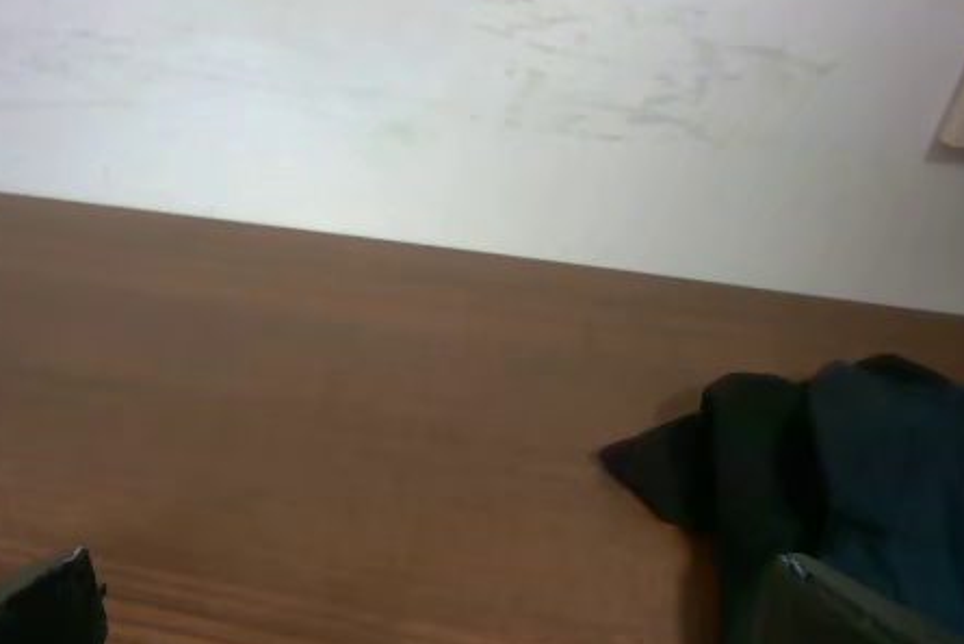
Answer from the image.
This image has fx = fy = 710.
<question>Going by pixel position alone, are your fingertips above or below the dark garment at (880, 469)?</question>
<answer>Below.</answer>
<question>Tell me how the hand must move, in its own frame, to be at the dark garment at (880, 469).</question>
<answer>Right: 19.7 cm, down: 11.2 cm, forward: 18.3 cm.</answer>
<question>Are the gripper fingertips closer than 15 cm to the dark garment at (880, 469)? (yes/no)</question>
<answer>No.</answer>
